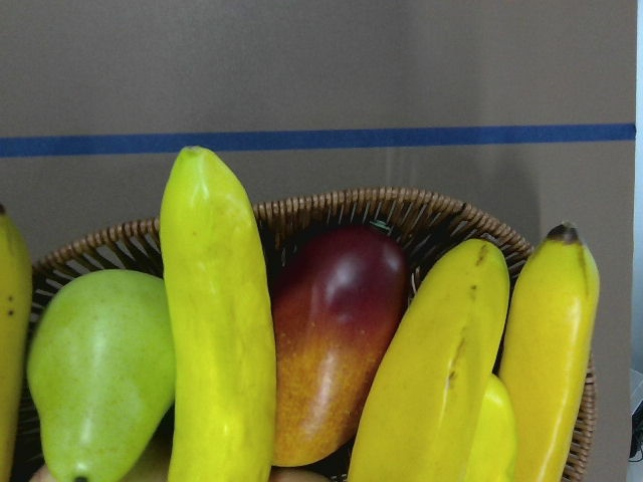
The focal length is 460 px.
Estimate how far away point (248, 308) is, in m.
0.182
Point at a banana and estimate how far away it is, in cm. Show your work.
Location: (418, 421)
Opposite edges: (386, 352), (487, 379)
Apparent span = sqrt((487 - 386)^2 + (379 - 352)^2) = 105 px
True span: about 4.2 cm
Depth = focal length * true span / apparent span = 460 * 4.2 / 105 = 18.4 cm
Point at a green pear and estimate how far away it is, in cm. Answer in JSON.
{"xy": [101, 350], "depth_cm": 17.7}
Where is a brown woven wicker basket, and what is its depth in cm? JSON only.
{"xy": [427, 221], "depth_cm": 22.9}
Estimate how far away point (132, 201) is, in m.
0.244
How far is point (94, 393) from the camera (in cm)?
17.0
